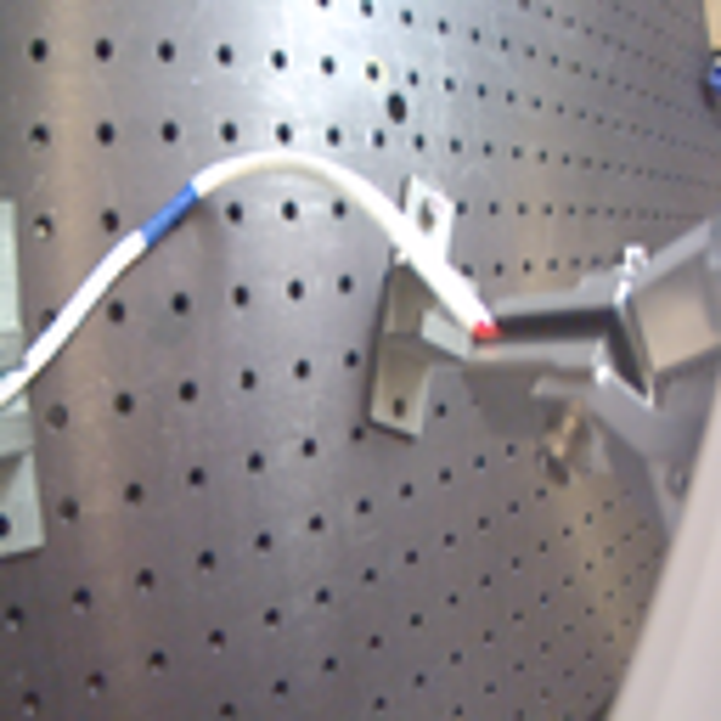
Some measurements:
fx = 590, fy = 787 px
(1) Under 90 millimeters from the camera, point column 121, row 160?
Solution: no
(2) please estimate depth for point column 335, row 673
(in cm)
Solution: Approximately 25.0 centimeters.
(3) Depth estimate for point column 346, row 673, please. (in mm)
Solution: About 253 millimeters from the camera.
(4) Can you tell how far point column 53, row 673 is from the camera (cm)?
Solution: Roughly 18.0 centimeters.
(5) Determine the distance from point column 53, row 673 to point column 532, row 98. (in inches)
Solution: Around 13.0 inches, point to point.
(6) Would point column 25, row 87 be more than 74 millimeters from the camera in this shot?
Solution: yes
